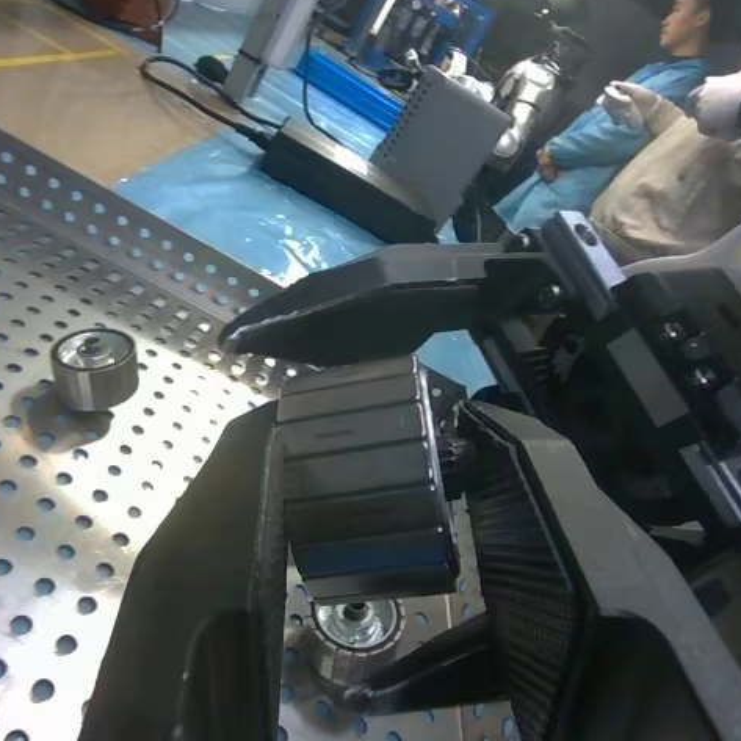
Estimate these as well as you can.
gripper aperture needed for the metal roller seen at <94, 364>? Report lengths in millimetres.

34 mm

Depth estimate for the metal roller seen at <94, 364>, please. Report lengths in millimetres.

251 mm

